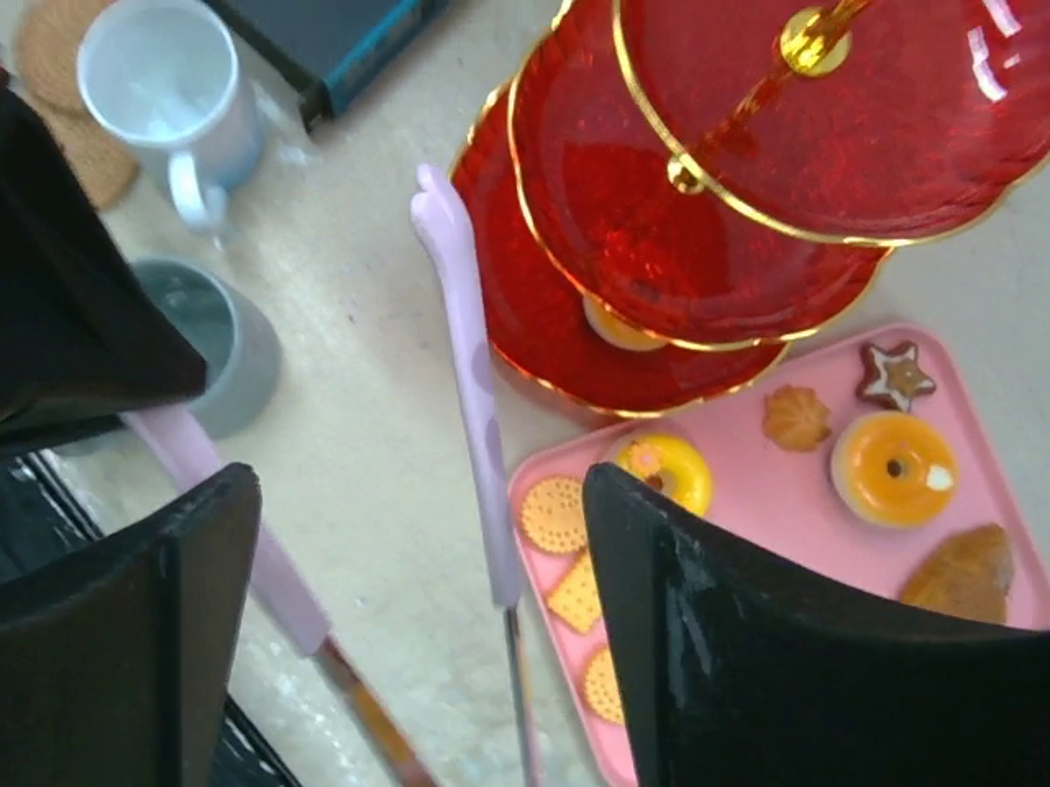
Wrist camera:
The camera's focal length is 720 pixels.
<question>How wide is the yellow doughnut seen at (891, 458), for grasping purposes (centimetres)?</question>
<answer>7</answer>
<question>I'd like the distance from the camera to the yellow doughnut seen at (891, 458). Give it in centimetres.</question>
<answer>43</answer>
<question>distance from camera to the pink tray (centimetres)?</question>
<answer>45</answer>
